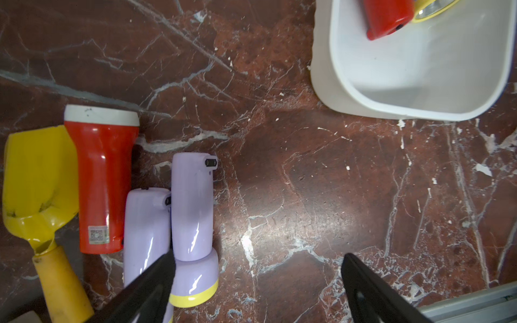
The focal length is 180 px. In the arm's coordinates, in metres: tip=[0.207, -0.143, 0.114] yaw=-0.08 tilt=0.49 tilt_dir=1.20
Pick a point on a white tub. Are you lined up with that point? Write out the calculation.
White tub: pixel (433, 72)
Spot straight below the gripper: (243, 209)
Error right in the picture ≈ 0.215 m
Error up in the picture ≈ 0.144 m
Picture right, in the arm's axes = (cos(yaw), sin(yaw)) = (cos(-0.08), sin(-0.08)) = (0.997, -0.080)
Picture up, in the arm's axes = (-sin(yaw), cos(yaw)) = (0.080, 0.997)
Move = error right * picture right + error up * picture up = 0.215 * (0.997, -0.080) + 0.144 * (0.080, 0.997) = (0.226, 0.126) m
New position = tip + move = (0.207, -0.143) + (0.226, 0.126) = (0.433, -0.017) m
Length of the move = sqrt(0.226^2 + 0.126^2) = 0.259 m
Lined up (within 0.02 m)? 0.259 >= 0.02, so no
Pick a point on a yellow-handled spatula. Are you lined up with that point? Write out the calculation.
Yellow-handled spatula: pixel (54, 207)
Spot straight below the gripper: (243, 209)
Error right in the picture ≈ -0.157 m
Error up in the picture ≈ 0.014 m
Picture right, in the arm's axes = (cos(yaw), sin(yaw)) = (cos(-0.08), sin(-0.08)) = (0.997, -0.080)
Picture up, in the arm's axes = (-sin(yaw), cos(yaw)) = (0.080, 0.997)
Move = error right * picture right + error up * picture up = -0.157 * (0.997, -0.080) + 0.014 * (0.080, 0.997) = (-0.155, 0.027) m
New position = tip + move = (0.207, -0.143) + (-0.155, 0.027) = (0.052, -0.116) m
Length of the move = sqrt((-0.155)^2 + 0.027^2) = 0.157 m
Lined up (within 0.02 m)? 0.157 >= 0.02, so no
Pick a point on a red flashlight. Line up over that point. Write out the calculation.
Red flashlight: pixel (103, 130)
Spot straight below the gripper: (243, 209)
Error right in the picture ≈ -0.108 m
Error up in the picture ≈ 0.072 m
Picture right, in the arm's axes = (cos(yaw), sin(yaw)) = (cos(-0.08), sin(-0.08)) = (0.997, -0.080)
Picture up, in the arm's axes = (-sin(yaw), cos(yaw)) = (0.080, 0.997)
Move = error right * picture right + error up * picture up = -0.108 * (0.997, -0.080) + 0.072 * (0.080, 0.997) = (-0.102, 0.080) m
New position = tip + move = (0.207, -0.143) + (-0.102, 0.080) = (0.105, -0.063) m
Length of the move = sqrt((-0.102)^2 + 0.080^2) = 0.130 m
Already lined up (within 0.02 m)? 0.130 >= 0.02, so no
